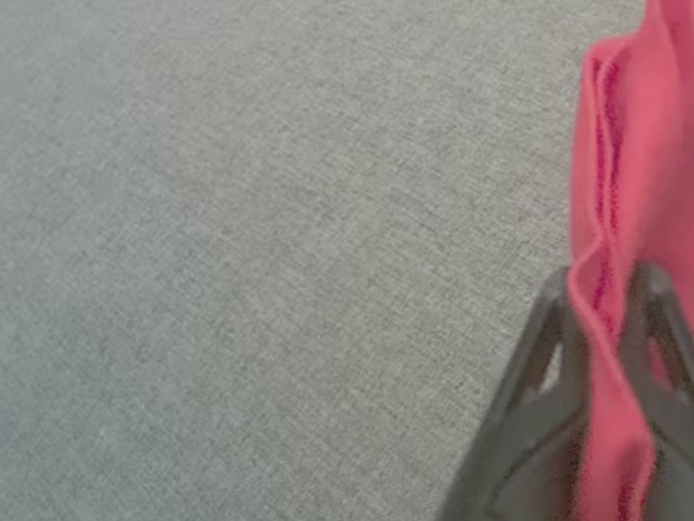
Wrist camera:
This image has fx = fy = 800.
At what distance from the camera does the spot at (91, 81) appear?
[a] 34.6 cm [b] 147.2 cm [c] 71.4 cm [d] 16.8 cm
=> a
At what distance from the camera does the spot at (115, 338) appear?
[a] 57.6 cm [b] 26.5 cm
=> b
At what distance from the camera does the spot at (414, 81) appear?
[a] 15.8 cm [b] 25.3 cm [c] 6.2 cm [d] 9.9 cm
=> b
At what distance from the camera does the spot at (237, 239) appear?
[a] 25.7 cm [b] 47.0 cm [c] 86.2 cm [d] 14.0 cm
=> a
